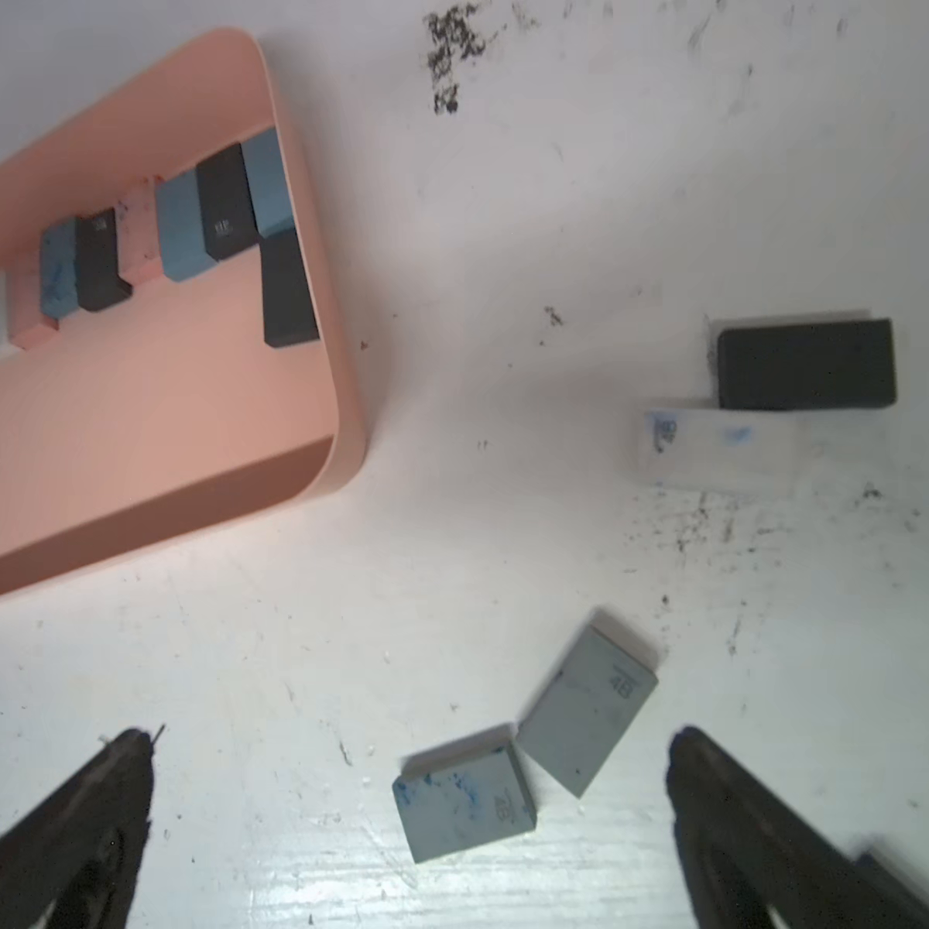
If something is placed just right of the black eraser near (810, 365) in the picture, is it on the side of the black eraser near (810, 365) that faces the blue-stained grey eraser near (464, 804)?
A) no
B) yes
A
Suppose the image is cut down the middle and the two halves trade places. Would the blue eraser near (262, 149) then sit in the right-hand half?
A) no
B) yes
B
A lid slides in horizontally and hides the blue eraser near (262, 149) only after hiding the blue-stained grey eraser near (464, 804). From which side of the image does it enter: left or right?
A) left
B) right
B
